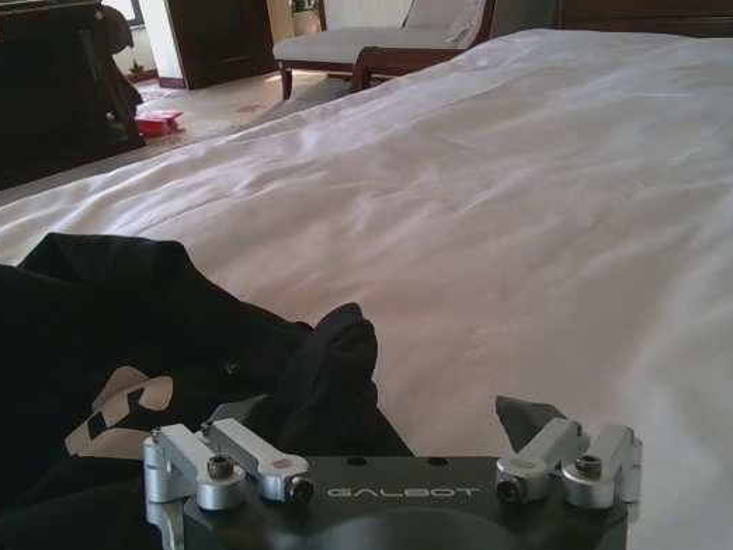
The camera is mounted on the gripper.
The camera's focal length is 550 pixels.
The spot at pixel (671, 272) and the spot at pixel (532, 7): how much farther off is the second one? Report lengths in m.
2.418 meters
The black T-shirt located at (56, 392) and the spot at pixel (563, 126): how much farther off is the second one? Report lengths in m.
0.391 meters
The spot at pixel (476, 206) and the spot at pixel (406, 17): how much farther off is the second one? Report lengths in m.
3.141 meters
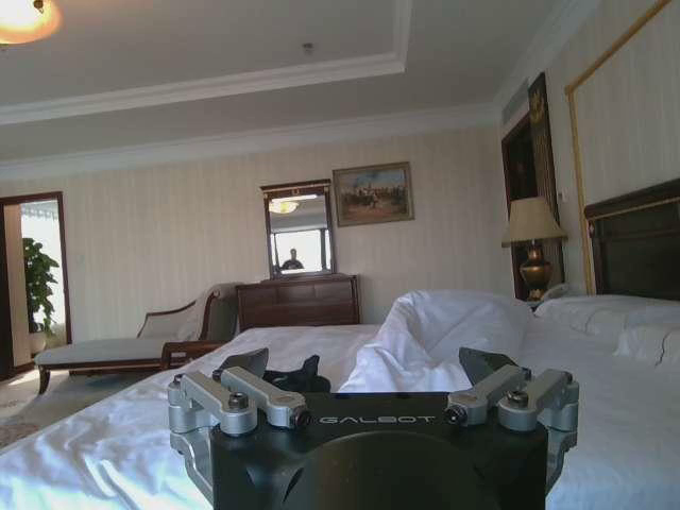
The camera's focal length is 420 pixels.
The spot at pixel (593, 218) and the spot at pixel (147, 130): how much farther off is the second one? Report lengths in m.
1.690 meters
The black clothes located at (295, 374) and the spot at pixel (369, 190): how much farther off is the second one? Report lengths in m.
3.173 meters
The bed located at (107, 447) and the spot at pixel (102, 159): how much farther off is the second one? Report lengths in m.
3.699 meters
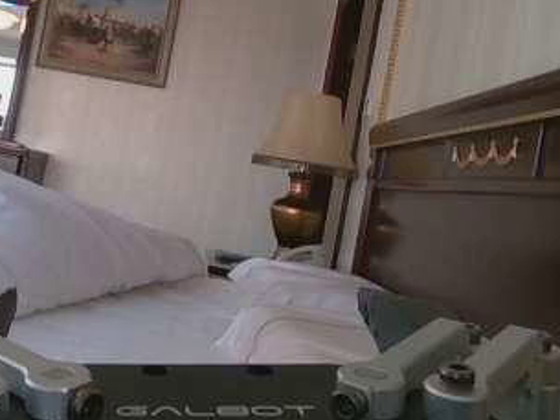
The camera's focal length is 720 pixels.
The spot at pixel (538, 281) and the spot at pixel (481, 233): how much farther off is the second one? Report lengths in m.
0.268 meters
The spot at pixel (434, 257) and the spot at pixel (322, 219): how much farther off is the second one? Report lengths in m.
1.233 meters
The spot at pixel (494, 138) and the spot at pixel (336, 11): how much farther off is the second one? Report lengths in m.
2.594 meters
